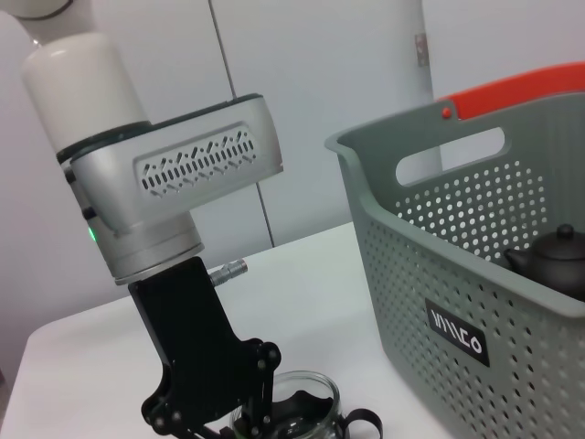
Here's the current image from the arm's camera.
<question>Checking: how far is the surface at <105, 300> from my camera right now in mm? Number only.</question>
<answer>744</answer>
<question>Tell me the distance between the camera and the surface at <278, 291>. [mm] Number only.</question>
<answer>640</answer>
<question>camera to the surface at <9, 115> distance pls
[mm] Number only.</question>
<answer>642</answer>
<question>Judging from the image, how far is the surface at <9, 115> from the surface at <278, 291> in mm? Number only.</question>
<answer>369</answer>
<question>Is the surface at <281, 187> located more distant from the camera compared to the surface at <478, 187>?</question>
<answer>yep</answer>
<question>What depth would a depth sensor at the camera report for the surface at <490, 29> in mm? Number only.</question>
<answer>638</answer>
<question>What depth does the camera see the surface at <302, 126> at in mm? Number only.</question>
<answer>752</answer>
